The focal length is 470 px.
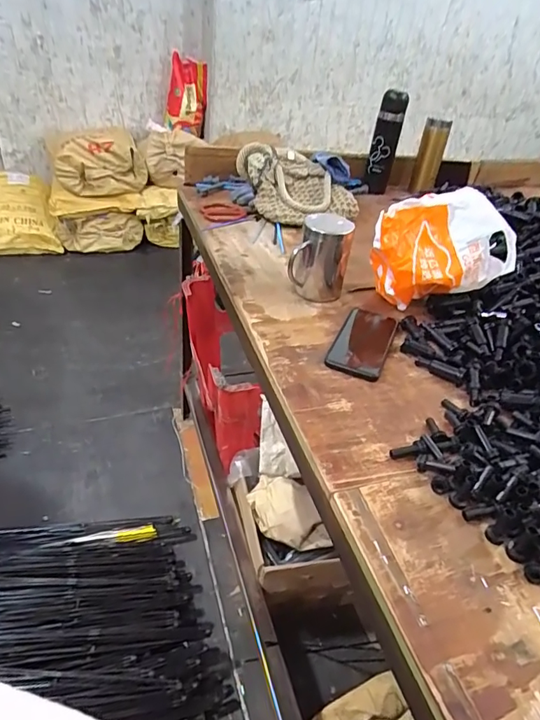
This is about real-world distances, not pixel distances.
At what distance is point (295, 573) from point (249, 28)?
2.293m

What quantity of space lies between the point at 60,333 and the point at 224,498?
102.1 cm

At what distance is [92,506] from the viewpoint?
124.3 cm

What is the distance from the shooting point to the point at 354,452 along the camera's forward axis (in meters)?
0.511

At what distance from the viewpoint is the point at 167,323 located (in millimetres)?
1747

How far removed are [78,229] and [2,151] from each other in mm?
662

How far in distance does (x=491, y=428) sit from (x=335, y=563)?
533 millimetres

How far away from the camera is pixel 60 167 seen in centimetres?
198.6

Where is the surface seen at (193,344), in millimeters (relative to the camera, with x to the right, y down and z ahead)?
(-197, -39, 1215)

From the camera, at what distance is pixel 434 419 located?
0.563 meters

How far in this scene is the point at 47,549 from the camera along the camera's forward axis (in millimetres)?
1090

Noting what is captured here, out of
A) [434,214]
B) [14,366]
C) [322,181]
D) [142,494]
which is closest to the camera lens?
[434,214]

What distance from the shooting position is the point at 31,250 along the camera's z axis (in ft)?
6.954

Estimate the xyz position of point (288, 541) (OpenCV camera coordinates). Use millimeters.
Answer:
(39, 377, 984)

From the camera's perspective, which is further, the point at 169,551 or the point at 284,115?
the point at 284,115

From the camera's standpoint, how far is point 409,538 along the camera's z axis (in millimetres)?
436

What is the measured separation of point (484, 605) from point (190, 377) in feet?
3.608

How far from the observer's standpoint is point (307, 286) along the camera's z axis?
75.2 centimetres

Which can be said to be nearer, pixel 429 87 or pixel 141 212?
pixel 141 212

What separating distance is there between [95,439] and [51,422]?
0.146m

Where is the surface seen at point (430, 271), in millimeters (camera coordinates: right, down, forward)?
(233, -128, 686)

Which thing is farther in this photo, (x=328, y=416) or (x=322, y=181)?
(x=322, y=181)

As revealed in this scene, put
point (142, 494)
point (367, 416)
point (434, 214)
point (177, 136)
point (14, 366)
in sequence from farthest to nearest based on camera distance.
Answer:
point (177, 136), point (14, 366), point (142, 494), point (434, 214), point (367, 416)
